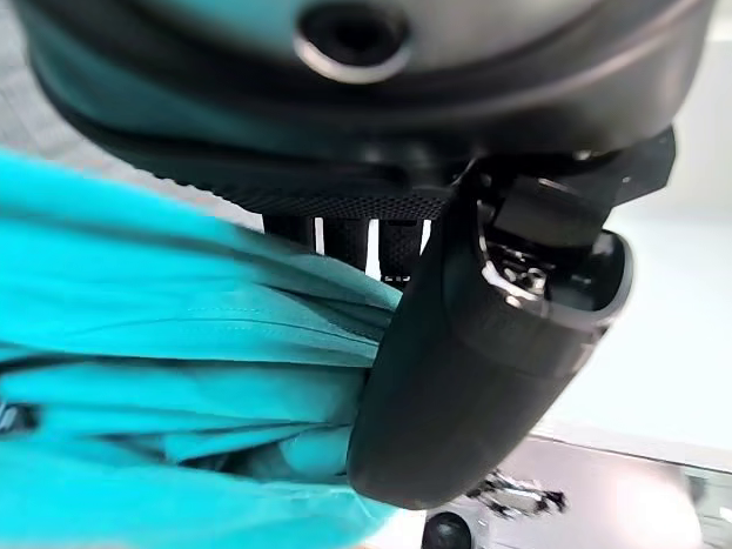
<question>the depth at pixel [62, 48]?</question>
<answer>4.8 cm</answer>
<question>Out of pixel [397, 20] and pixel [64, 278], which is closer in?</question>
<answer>pixel [397, 20]</answer>
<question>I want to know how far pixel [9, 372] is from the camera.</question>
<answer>10.9 cm</answer>
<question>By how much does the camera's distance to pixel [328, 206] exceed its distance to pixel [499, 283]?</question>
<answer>2.5 cm</answer>
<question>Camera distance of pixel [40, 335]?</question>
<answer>10.4 cm</answer>
